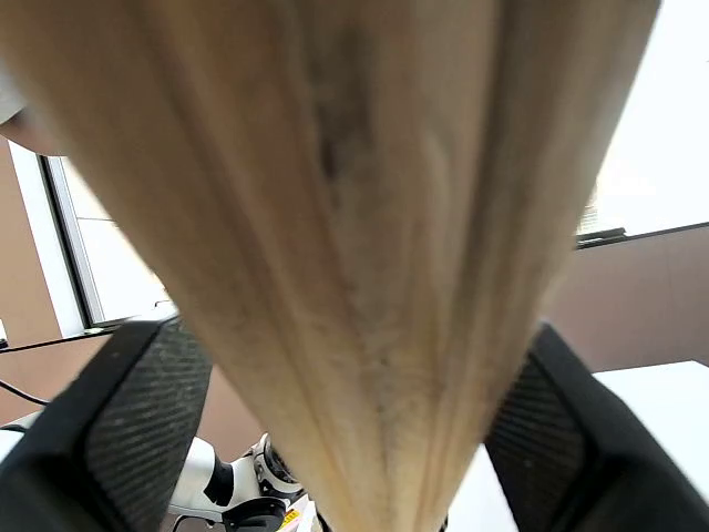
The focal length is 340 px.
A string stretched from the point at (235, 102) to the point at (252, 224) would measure 2.6 centimeters.
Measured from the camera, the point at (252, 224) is 7.6 centimeters away.
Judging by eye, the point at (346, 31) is 6.7 centimeters from the camera.
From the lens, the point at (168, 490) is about 7.5 centimeters away.
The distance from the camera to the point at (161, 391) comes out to 7.3 centimeters.
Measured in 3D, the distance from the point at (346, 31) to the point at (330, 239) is 4.1 centimeters.
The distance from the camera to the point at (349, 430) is 7.8 centimeters.
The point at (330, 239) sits 7.5 centimeters from the camera.
